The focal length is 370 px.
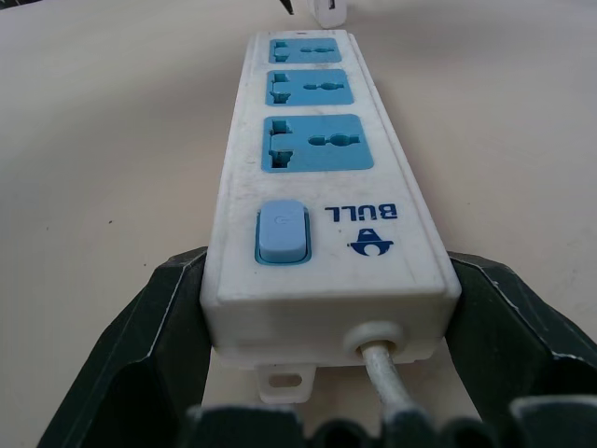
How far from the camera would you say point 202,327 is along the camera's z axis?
79 mm

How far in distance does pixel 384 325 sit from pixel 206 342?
3.9 centimetres

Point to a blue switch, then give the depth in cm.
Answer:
(283, 231), 8.3 cm

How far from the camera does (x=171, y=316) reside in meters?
0.065

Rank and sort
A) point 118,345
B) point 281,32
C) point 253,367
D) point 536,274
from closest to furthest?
1. point 118,345
2. point 253,367
3. point 536,274
4. point 281,32

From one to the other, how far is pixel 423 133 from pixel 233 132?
0.361ft

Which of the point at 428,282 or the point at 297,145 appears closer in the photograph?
the point at 428,282

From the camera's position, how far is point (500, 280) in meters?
0.070

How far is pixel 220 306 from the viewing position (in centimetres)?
7.5

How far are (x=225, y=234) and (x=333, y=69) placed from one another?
0.342 feet

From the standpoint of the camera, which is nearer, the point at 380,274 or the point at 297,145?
the point at 380,274

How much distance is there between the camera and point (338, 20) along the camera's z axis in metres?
0.294

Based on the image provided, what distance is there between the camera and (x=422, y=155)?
177 millimetres

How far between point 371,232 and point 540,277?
7.9cm

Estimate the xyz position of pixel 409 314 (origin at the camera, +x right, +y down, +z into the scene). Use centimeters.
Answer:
(2.5, 1.9, 7.8)

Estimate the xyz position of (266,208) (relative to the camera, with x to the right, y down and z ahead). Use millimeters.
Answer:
(-7, -4, 88)

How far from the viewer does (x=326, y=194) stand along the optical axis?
9.8 cm

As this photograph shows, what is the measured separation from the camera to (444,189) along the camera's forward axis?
159mm
